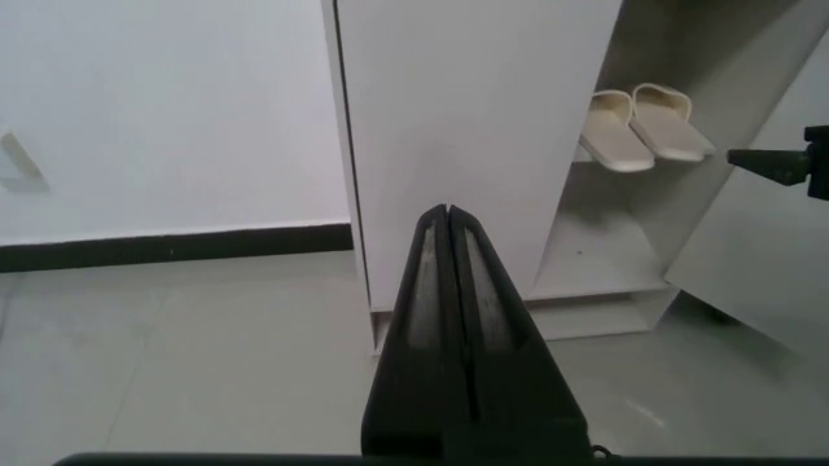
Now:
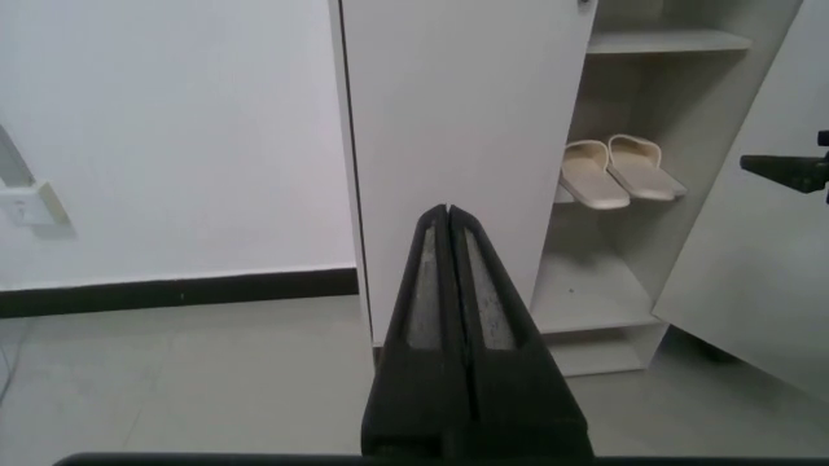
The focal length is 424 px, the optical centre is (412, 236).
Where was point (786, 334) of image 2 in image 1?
[808, 307]
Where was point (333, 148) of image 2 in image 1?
[325, 94]
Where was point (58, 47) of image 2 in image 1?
out of view
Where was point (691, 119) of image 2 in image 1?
[731, 67]
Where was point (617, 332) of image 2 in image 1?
[623, 293]
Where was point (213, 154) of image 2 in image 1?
[192, 101]
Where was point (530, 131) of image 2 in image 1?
[549, 84]
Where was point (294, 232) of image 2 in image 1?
[286, 186]
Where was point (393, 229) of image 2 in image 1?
[390, 194]
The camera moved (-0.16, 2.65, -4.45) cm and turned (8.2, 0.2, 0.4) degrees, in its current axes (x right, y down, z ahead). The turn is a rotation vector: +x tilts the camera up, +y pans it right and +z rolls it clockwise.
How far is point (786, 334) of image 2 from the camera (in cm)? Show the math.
In image 1: (808, 307)
Lens distortion: small
Corrected for the turn = (808, 307) rotated by (-8.2, -0.2, -0.4) degrees = (820, 368)
Parallax in x = 820 - 786 = 34 px
Pixels from centre = 820 - 412 = 408 px
Depth = (focal length × move right - pixels from centre × move ahead) / parallax = (424 × (-0.16) - 408 × (-4.45)) / 34 = (-67.84 - (-1815.6)) / 34 = 1747.76 / 34 = 51.4 cm
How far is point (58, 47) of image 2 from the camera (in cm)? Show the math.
In image 1: out of view, so can't triangulate
Depth ≈ 55.0 cm
